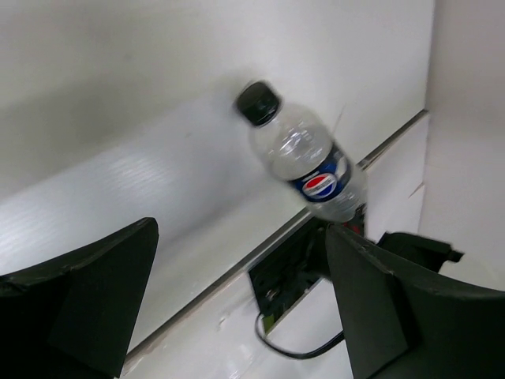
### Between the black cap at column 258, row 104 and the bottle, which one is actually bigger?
bottle

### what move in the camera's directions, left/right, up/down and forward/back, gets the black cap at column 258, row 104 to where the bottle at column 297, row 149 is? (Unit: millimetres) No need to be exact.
right by 30; down by 28; forward by 24

